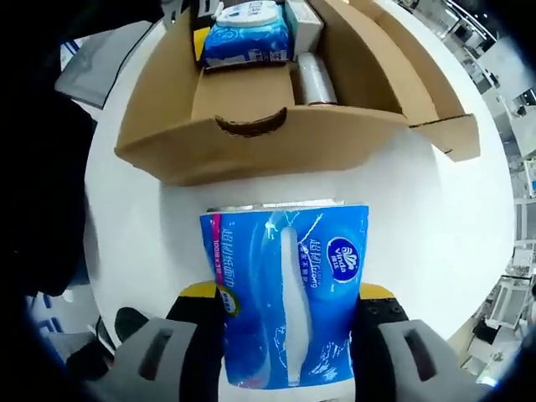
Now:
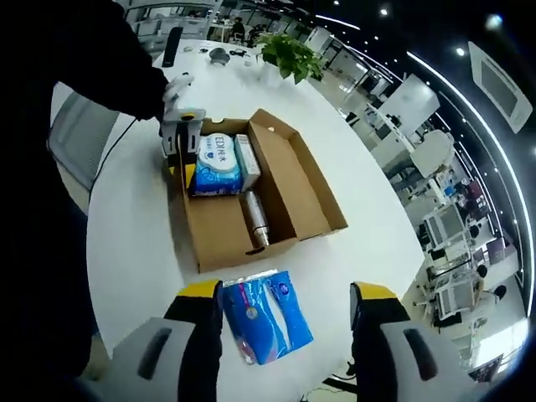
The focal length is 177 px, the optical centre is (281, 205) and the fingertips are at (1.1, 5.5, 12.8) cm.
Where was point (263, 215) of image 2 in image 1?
[327, 86]
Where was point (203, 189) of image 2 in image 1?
[218, 55]
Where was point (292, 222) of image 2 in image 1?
[392, 86]
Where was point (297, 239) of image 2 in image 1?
[404, 122]
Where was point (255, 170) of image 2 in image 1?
[312, 20]
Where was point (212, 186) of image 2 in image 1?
[232, 46]
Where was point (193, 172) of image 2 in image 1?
[205, 38]
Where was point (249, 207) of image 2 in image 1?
[301, 73]
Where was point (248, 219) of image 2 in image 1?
[299, 93]
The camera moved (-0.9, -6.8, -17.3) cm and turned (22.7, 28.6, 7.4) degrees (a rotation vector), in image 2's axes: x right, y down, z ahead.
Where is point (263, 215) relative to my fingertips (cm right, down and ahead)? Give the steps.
Match in image 1: (327, 86)
Lens distortion: too large to triangulate
Depth ≈ 33.3 cm
Right of the camera ≈ -3.5 cm
Down from the camera ≈ 2.0 cm
From the fingertips = (right, down, depth) - fingertips = (-3.5, 2.0, 33.3) - (1.1, 5.5, 12.8) = (-4.6, -3.5, 20.5) cm
Between the fingers? no
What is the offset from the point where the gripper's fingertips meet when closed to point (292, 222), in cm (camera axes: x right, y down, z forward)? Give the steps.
Match in image 1: (392, 86)
Lens distortion: too large to triangulate
Depth ≈ 28.3 cm
Right of the camera = (x - centre x) × depth / focal length = (292 - 281) × 28.3 / 177 = 1.8 cm
Down from the camera = (y - centre y) × depth / focal length = (222 - 205) × 28.3 / 177 = 2.7 cm
From the fingertips = (right, down, depth) - fingertips = (1.8, 2.7, 28.3) - (1.1, 5.5, 12.8) = (0.7, -2.8, 15.5) cm
Between the fingers? no
